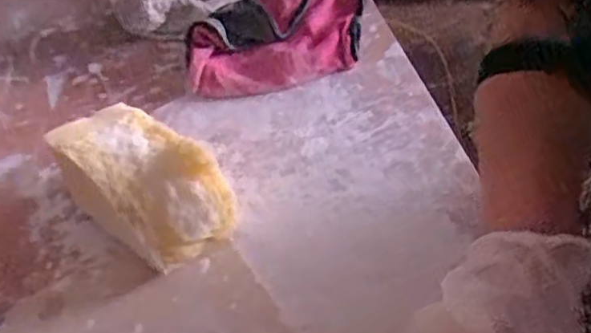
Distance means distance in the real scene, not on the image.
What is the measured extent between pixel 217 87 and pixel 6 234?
0.794 feet

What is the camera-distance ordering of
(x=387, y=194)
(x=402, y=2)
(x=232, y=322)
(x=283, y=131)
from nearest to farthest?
(x=232, y=322)
(x=387, y=194)
(x=283, y=131)
(x=402, y=2)

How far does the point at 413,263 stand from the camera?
516mm

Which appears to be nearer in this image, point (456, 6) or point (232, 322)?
point (232, 322)

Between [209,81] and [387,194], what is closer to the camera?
[387,194]

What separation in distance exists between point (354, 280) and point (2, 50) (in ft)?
1.606

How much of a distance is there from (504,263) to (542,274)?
0.018 metres

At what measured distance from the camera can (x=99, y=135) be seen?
520mm

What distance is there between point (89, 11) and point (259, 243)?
0.392m

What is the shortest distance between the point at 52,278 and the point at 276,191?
0.207 meters

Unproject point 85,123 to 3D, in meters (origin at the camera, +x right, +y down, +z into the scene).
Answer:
(-0.175, -0.035, 0.530)

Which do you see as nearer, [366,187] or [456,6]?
[366,187]

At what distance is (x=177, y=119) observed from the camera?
0.636 meters

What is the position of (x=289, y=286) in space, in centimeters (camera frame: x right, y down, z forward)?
(-0.5, 10.0, 51.5)

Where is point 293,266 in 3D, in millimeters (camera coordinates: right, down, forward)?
(-1, 86, 528)

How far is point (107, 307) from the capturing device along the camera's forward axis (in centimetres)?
50.9

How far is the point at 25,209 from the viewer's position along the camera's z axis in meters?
0.575

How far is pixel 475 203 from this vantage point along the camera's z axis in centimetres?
54.0

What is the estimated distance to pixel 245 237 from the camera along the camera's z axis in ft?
1.784

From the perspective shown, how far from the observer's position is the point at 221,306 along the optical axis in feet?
1.649

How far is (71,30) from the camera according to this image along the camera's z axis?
29.16 inches

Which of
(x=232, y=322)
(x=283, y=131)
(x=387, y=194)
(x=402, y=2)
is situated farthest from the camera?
(x=402, y=2)

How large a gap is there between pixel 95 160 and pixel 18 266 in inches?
5.34
